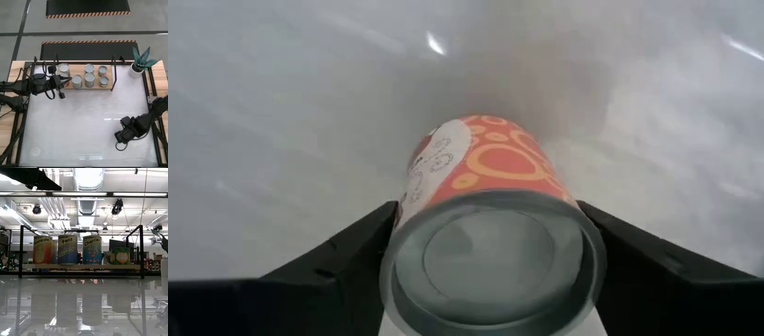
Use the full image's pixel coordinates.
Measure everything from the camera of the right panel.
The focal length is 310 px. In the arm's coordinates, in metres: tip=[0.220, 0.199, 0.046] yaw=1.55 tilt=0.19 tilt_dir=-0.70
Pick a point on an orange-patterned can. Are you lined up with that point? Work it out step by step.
Orange-patterned can: pixel (489, 232)
Going straight down, the gripper lands at: (492, 219)
Gap right in the image ~ 0.000 m
Gap up in the image ~ 0.013 m (as if seen from straight overhead; perspective puts the point's pixel below the landing spot)
Image right, in the arm's axes = (cos(yaw), sin(yaw)) = (cos(1.55), sin(1.55)) = (0.021, 1.000)
Image up, in the arm's axes = (-sin(yaw), cos(yaw)) = (-1.000, 0.021)
Move = gap right * image right + gap up * image up = 0.000 * (0.021, 1.000) + 0.013 * (-1.000, 0.021) = (-0.013, 0.000) m
Target = tip + move = (0.220, 0.199) + (-0.013, 0.000) = (0.207, 0.199) m
Length of the move = sqrt((-0.013)**2 + 0.000**2) = 0.013 m
Lined up (within 0.02 m)? 0.013 < 0.02, so yes
